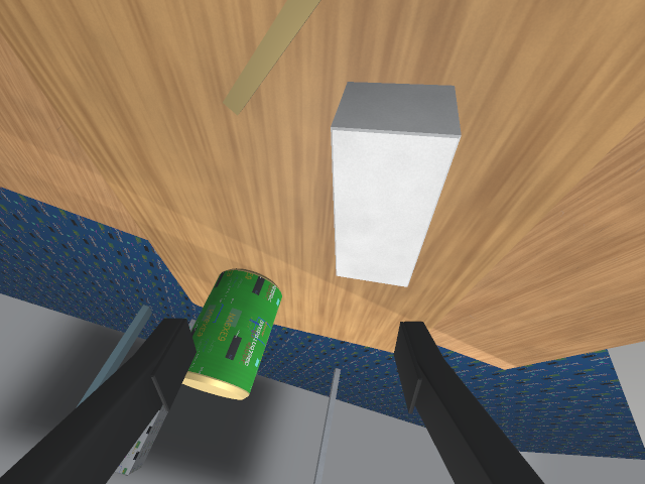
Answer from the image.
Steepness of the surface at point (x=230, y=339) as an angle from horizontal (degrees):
90
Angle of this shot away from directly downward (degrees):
53
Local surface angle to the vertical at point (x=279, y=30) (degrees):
90
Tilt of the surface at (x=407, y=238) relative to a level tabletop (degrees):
0
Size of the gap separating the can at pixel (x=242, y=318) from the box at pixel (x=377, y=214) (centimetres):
12.1
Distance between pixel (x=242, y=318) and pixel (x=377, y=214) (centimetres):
18.5
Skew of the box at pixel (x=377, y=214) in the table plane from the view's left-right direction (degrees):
87
